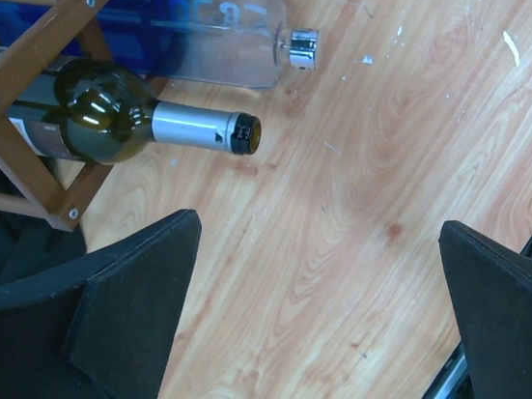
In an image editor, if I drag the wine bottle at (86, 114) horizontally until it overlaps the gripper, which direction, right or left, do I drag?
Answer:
right
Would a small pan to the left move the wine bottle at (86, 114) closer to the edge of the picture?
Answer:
no
